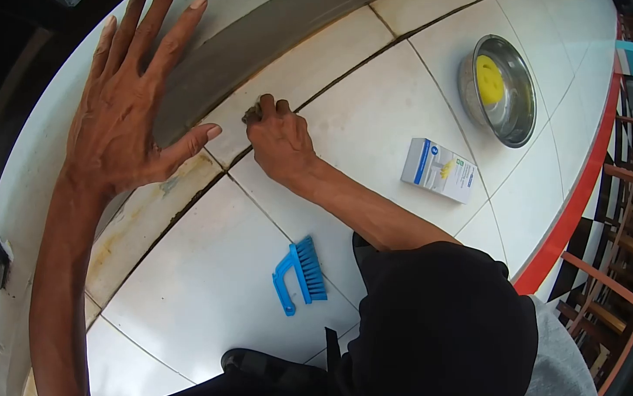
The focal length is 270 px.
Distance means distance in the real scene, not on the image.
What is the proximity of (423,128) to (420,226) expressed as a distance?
0.24 meters

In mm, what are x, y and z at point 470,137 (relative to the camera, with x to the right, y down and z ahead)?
(324, -136, 491)

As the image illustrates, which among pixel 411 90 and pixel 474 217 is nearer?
pixel 411 90

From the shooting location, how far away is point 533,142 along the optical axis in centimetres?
54.5

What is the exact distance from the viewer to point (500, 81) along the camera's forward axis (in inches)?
16.17

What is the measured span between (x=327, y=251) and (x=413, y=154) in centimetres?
23.2

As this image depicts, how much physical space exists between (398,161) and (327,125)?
0.14m

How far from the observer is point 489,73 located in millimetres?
402

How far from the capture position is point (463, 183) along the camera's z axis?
459 millimetres

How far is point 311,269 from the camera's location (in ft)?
1.44

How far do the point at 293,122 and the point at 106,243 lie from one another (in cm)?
39.9

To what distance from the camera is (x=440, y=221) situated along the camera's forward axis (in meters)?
0.50

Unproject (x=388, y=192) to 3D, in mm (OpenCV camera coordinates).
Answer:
(126, -12, 460)

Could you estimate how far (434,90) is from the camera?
17.68 inches

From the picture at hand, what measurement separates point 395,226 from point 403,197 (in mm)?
185

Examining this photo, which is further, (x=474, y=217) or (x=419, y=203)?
(x=474, y=217)

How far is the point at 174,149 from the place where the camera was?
0.616 ft

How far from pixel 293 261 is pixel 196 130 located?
0.951 ft

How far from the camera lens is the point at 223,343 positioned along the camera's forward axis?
0.44 meters

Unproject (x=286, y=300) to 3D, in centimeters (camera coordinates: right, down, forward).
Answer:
(-5.4, 18.1, 44.8)
